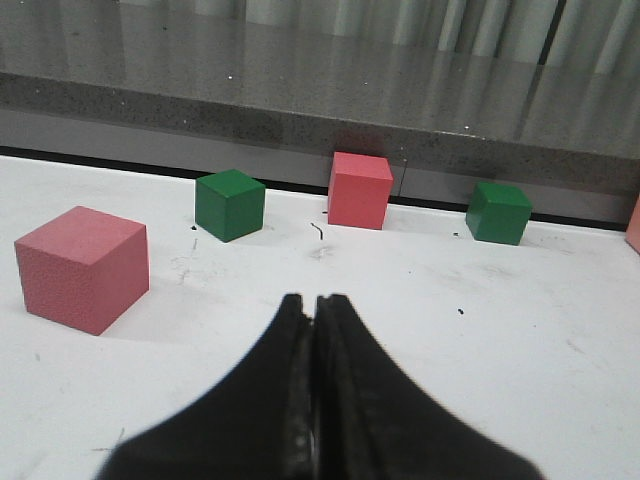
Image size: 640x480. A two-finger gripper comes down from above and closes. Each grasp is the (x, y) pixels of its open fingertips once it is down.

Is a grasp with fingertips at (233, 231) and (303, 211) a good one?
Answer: No

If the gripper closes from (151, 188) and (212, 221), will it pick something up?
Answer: No

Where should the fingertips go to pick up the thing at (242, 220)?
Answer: [[189, 196], [252, 231]]

